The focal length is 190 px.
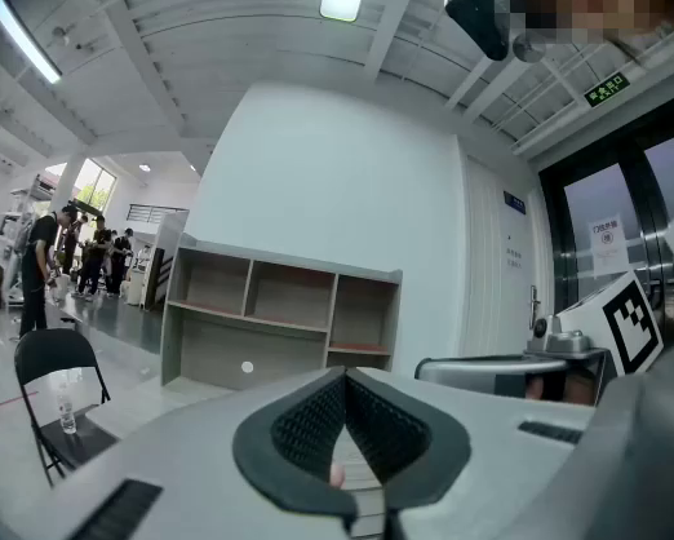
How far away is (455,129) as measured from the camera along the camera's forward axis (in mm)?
1131

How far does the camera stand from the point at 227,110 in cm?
154.8

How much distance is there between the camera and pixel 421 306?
34.69 inches

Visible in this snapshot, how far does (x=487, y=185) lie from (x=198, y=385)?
2062 mm

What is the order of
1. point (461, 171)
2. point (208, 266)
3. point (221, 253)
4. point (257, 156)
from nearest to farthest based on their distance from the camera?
point (221, 253) → point (208, 266) → point (257, 156) → point (461, 171)

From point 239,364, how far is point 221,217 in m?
0.643

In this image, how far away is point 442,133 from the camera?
1.092 metres

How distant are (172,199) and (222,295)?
4.466 m

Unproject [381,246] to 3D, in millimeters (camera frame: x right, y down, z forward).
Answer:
(207, -113, 890)

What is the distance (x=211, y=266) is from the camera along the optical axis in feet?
2.494

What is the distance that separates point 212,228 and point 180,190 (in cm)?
428.4

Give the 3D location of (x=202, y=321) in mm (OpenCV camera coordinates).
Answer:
(-573, 212, 721)

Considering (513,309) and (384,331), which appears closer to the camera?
(384,331)

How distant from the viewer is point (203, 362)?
2.288 ft

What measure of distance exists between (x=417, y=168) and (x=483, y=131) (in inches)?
40.12

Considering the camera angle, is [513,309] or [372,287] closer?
[372,287]

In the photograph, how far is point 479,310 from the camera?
970 mm

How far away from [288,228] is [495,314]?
129.4 cm

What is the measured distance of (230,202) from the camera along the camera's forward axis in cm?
80.4

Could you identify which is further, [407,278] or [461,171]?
[461,171]

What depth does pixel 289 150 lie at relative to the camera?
0.887 metres

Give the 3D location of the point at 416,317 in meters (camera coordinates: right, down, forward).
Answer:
(0.378, 0.225, 0.869)

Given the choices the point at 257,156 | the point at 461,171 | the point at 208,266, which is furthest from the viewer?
the point at 461,171
